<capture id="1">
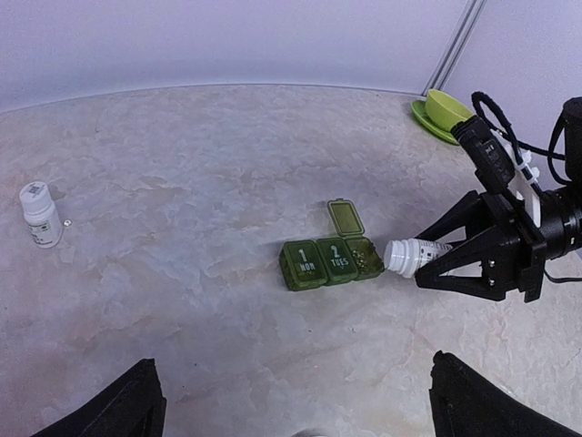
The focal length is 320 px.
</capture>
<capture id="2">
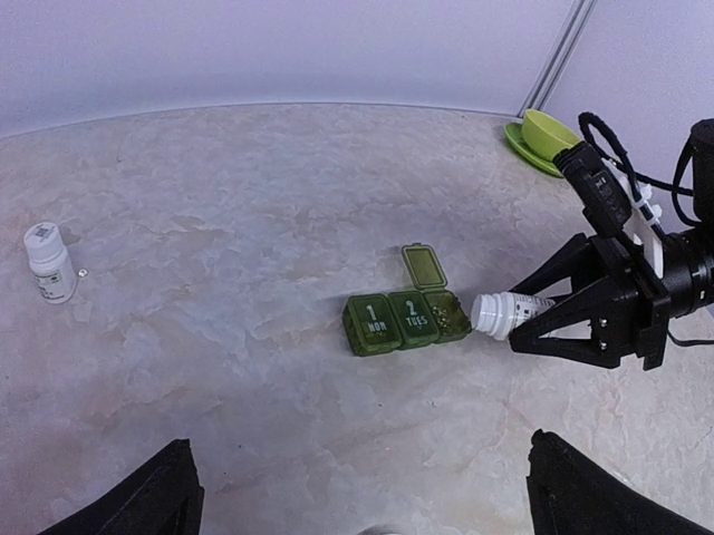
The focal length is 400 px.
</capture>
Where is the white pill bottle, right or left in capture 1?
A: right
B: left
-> B
